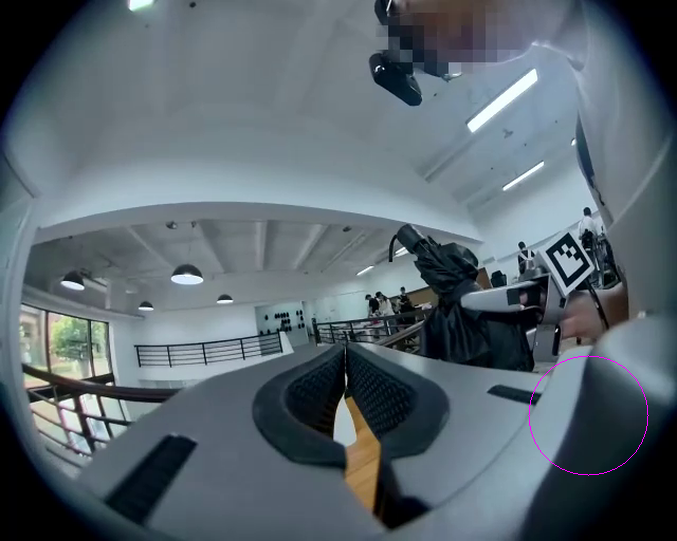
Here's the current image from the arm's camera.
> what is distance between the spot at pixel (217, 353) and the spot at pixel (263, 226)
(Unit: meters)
5.13
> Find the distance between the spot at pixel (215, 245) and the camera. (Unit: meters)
3.87
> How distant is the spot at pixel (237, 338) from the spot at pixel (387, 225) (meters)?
6.50
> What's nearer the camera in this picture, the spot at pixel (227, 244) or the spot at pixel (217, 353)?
spot at pixel (227, 244)
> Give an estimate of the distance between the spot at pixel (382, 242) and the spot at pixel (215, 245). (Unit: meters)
5.52
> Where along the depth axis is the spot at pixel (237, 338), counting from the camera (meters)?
5.23
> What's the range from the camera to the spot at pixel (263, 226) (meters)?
3.73
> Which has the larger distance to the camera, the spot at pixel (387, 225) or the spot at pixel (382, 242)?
spot at pixel (382, 242)
